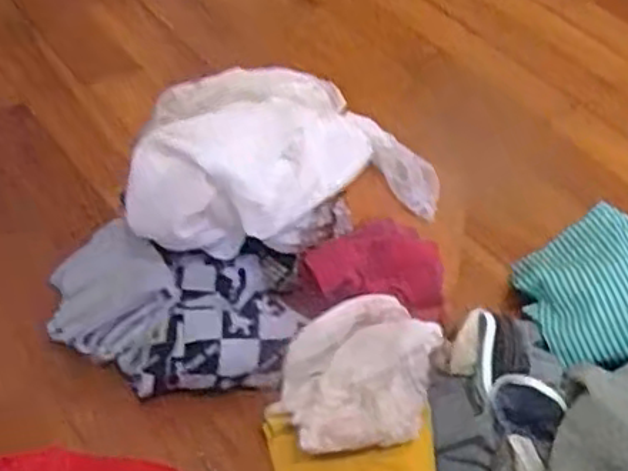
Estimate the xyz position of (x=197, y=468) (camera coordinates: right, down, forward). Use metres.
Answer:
(-0.118, 0.237, 0.818)

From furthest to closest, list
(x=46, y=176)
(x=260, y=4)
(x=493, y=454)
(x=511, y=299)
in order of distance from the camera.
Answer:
(x=260, y=4)
(x=46, y=176)
(x=511, y=299)
(x=493, y=454)

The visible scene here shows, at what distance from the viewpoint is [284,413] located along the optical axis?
2.604 ft

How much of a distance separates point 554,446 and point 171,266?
1.431 feet

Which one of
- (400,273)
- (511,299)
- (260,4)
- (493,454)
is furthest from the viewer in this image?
(260,4)

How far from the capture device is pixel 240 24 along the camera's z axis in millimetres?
1528

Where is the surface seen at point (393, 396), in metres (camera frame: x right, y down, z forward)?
(0.073, 0.148, 0.736)

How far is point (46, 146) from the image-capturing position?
3.803 feet

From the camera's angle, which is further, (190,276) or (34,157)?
(34,157)

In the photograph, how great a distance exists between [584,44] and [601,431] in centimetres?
99.1

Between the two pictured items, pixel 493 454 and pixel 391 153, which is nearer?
pixel 493 454

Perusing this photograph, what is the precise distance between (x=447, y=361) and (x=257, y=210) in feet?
0.84

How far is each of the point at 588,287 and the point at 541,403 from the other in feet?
0.69

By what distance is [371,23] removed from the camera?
5.133ft

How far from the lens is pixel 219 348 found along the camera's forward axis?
79.5 centimetres

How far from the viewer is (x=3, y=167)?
1.18 metres

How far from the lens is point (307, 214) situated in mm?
844

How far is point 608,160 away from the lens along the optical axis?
3.870 feet

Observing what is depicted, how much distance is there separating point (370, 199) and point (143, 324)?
0.900 ft

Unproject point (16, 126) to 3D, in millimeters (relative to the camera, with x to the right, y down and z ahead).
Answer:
(-425, -156, 1164)

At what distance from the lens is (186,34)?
5.033 feet

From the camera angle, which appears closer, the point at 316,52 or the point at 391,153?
the point at 391,153

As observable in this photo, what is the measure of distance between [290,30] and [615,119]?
656 mm
